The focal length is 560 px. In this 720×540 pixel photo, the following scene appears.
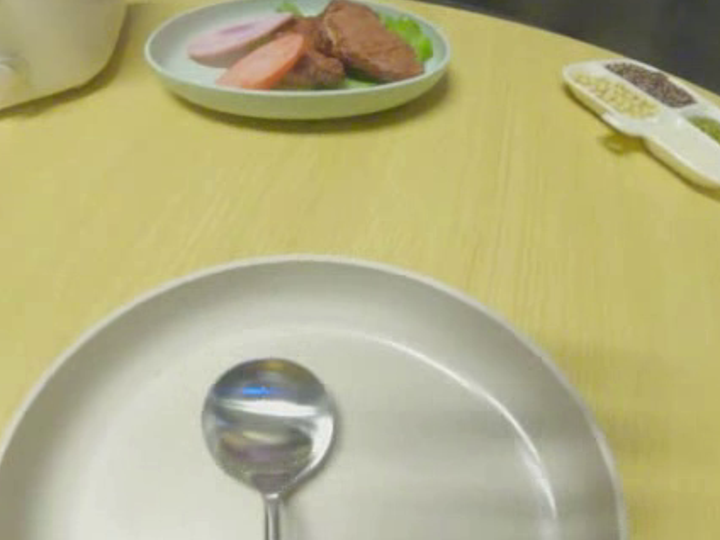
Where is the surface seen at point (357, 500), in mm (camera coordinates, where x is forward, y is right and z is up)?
(176, 1, -90)

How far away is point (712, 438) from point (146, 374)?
25.5 centimetres

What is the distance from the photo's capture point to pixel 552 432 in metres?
0.188

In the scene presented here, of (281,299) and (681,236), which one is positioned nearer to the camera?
(281,299)

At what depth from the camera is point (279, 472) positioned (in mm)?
174

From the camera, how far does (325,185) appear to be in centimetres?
30.3

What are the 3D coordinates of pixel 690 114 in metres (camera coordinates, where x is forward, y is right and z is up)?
(0.394, 0.278, 0.167)

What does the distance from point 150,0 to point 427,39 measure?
0.340m

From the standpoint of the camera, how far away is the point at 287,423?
0.601ft

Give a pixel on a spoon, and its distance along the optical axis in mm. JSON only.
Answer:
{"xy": [270, 438], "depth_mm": 179}

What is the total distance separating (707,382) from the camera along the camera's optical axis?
234 mm

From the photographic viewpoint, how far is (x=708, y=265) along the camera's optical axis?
0.288m

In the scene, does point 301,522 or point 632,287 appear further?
point 632,287

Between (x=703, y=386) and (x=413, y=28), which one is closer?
(x=703, y=386)

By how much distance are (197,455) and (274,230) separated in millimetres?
139

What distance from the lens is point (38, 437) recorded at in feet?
0.549

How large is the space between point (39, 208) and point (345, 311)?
0.201 metres

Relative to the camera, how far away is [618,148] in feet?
1.180
